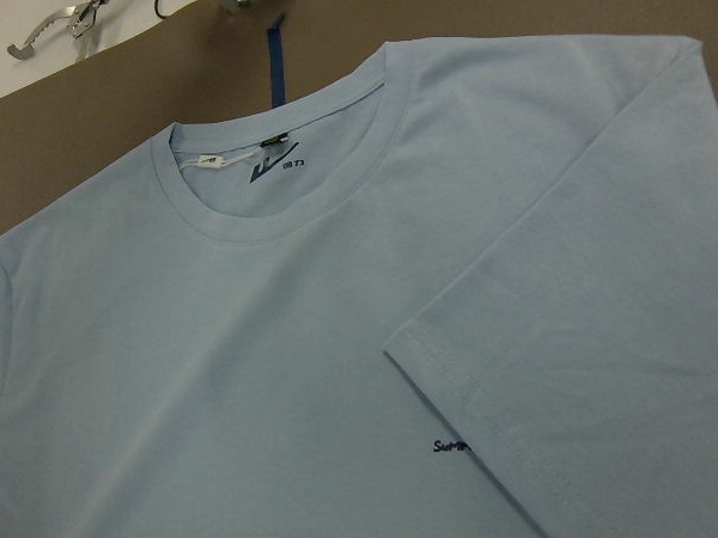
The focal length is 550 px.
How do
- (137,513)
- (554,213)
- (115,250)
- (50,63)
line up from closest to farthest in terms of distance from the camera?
(554,213)
(137,513)
(115,250)
(50,63)

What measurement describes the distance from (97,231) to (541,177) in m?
0.297

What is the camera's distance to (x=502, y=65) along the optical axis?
0.316 meters

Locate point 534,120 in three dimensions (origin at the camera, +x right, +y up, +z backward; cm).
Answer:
(9.4, 8.0, -29.6)

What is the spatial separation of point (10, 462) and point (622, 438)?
35.0 cm

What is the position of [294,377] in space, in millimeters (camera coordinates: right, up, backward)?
(-34, -57, -294)

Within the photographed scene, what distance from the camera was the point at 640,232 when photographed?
0.838ft

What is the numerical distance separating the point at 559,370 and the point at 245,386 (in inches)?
6.39

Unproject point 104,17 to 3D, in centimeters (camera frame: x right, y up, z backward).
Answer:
(-31.0, 30.7, -67.4)

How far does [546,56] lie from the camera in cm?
30.8

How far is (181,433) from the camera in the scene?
306 millimetres

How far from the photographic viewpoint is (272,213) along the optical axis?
0.339m

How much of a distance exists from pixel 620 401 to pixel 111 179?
1.173ft

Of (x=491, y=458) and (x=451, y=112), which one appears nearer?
(x=491, y=458)

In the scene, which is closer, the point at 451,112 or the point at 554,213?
the point at 554,213

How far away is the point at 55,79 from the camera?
47.7 centimetres

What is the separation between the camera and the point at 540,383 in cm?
24.8

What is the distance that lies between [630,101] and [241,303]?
0.236m

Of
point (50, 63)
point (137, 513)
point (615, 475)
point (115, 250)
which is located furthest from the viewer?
point (50, 63)

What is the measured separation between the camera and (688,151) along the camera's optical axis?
26.1cm

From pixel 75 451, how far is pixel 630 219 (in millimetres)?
330

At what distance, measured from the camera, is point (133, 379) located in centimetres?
33.2

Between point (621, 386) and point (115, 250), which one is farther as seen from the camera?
point (115, 250)
